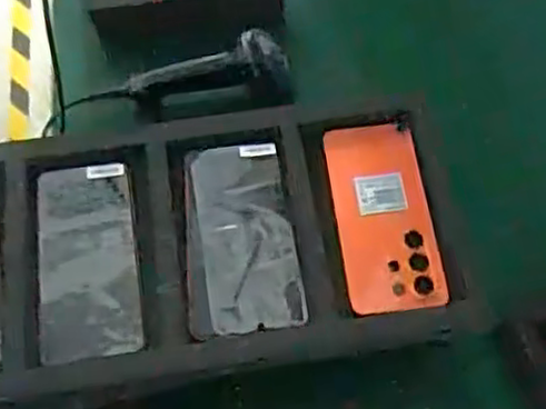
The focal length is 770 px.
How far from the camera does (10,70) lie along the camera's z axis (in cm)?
182.2

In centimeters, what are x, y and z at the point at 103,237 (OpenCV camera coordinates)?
(-13.8, 2.6, 62.6)

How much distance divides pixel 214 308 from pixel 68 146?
195 millimetres

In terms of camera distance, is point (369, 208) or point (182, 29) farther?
point (182, 29)

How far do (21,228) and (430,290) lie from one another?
33.3 cm

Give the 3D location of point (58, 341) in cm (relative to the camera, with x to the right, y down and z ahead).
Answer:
(-16.3, 10.4, 58.8)

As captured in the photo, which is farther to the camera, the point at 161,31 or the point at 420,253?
the point at 161,31

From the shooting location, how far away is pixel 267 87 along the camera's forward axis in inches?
33.42

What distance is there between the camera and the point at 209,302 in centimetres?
59.4

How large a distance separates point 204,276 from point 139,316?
5.8 centimetres

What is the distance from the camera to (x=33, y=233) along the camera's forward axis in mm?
625

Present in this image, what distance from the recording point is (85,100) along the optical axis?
0.84 meters

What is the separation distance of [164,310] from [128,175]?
12.6cm

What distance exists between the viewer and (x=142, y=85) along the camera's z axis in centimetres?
83.6

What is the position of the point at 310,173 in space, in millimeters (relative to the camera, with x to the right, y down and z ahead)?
(32, -27, 656)

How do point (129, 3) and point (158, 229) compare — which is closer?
point (158, 229)

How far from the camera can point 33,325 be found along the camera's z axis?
59.9cm

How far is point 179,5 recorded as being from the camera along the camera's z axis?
2.865 feet

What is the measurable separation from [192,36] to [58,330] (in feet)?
1.32

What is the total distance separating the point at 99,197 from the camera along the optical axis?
0.64 meters

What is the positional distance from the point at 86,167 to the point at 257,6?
0.32m
